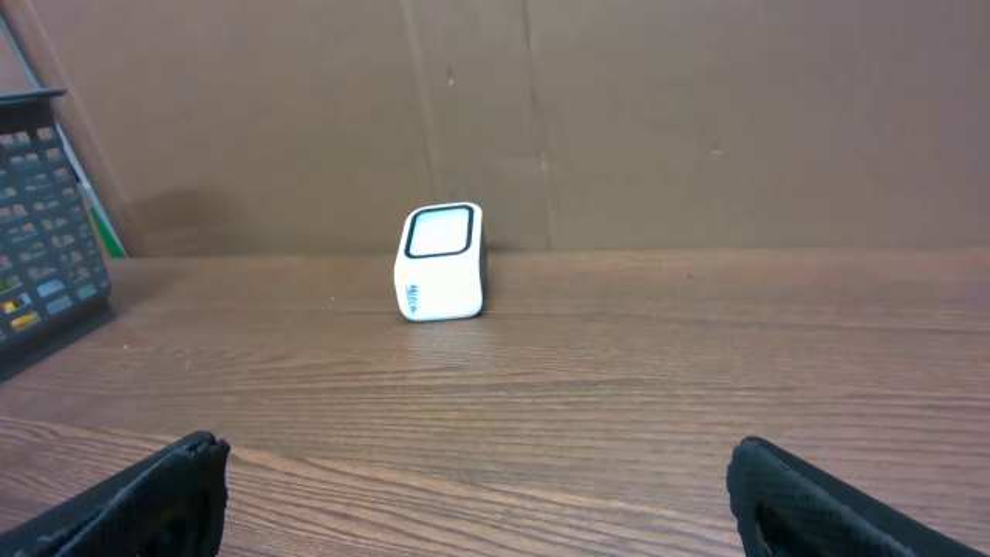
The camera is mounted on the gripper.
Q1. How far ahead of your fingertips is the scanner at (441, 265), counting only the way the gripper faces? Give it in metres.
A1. 0.394 metres

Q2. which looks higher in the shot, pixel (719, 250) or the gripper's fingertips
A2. pixel (719, 250)

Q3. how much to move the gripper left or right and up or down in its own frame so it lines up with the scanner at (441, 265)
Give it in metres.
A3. left 0.052 metres, then down 0.129 metres

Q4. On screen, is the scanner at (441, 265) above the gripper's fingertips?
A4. yes

